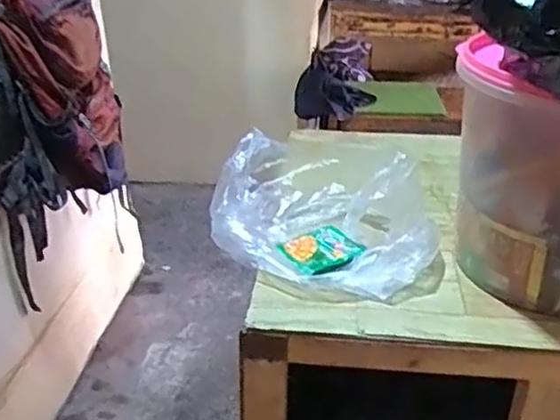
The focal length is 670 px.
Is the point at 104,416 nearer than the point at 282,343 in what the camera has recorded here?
No

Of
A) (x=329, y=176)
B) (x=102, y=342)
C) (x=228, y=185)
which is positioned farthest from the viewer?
(x=102, y=342)

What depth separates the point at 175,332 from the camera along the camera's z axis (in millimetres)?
2372

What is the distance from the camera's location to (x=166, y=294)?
2.595 m

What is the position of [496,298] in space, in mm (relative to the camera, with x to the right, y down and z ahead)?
(232, 95, 716)

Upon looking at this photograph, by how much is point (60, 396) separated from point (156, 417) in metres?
0.296

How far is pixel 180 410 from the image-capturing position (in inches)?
81.42

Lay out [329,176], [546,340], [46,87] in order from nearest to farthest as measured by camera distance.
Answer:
[546,340] < [329,176] < [46,87]

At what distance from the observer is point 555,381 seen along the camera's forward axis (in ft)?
2.160

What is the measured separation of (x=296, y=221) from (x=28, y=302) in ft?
4.073

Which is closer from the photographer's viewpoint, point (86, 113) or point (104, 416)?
point (86, 113)

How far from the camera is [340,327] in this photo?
2.186ft

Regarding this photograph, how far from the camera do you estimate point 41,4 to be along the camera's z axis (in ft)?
5.358

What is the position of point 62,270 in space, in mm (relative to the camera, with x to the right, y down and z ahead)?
(-665, 184, 2074)

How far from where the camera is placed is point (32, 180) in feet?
5.670

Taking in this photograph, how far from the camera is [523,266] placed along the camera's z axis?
0.675 meters

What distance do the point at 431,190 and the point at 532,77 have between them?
37.4 centimetres

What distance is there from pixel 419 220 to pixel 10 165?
1262 mm

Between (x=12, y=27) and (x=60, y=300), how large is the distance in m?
0.822

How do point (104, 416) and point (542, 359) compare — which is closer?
point (542, 359)

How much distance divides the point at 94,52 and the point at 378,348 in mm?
1402

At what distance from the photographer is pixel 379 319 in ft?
2.229

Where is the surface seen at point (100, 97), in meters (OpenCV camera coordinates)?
(-0.494, -0.309, 1.860)
